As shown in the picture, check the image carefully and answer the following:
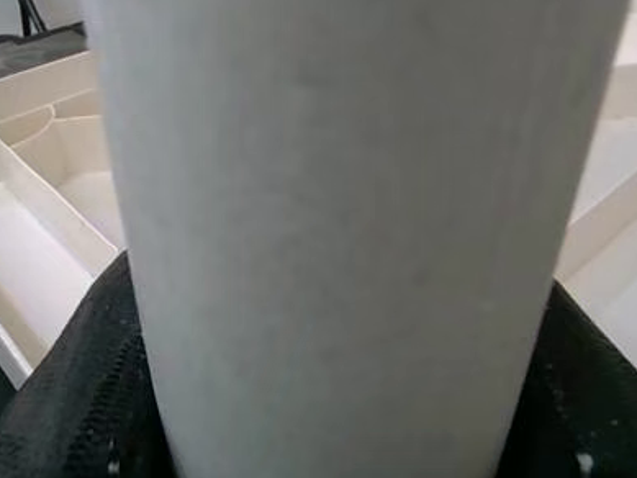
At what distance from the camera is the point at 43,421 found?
2.28 inches

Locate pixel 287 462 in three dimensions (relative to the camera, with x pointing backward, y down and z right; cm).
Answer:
(-5.8, 1.9, -0.3)

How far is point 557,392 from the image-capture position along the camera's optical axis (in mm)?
63

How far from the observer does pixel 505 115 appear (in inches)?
2.11

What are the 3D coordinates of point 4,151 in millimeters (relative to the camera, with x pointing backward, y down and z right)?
(-309, -42, -153)

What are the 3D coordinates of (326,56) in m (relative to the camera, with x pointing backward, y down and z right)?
(-0.049, -0.014, 0.001)

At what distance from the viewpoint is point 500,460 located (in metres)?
0.067

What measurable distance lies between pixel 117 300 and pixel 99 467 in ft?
0.058

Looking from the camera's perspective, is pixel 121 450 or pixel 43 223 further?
pixel 43 223

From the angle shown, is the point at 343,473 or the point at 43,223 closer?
the point at 343,473

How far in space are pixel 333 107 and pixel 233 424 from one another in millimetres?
28

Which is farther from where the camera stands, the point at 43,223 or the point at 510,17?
the point at 43,223

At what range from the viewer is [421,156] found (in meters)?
0.053

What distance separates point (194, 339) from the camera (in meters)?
0.055

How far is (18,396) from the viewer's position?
61 millimetres

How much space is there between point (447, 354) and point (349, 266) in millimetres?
11

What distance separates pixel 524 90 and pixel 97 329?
45mm

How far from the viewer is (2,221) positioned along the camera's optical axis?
0.954 feet

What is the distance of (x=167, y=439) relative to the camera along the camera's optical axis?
0.064 m
